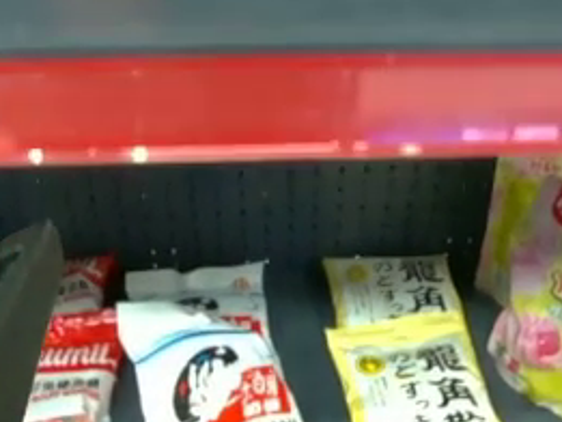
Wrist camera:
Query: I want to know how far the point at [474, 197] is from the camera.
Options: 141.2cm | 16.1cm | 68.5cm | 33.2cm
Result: 68.5cm
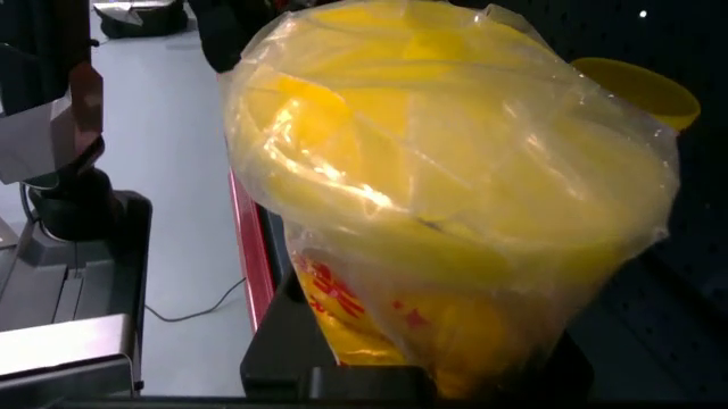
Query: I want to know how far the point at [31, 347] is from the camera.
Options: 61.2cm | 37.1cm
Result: 37.1cm
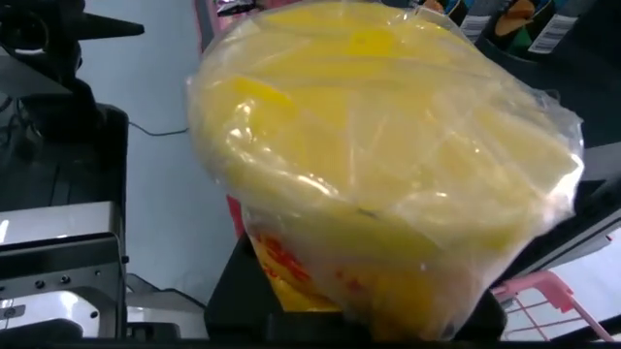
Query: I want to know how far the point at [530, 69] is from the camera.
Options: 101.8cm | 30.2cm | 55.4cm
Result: 30.2cm
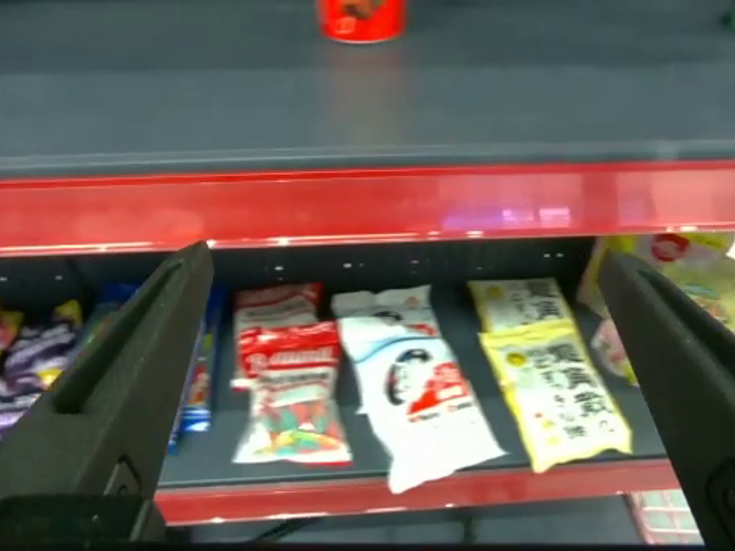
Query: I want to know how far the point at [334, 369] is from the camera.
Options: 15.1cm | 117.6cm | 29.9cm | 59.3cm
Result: 59.3cm
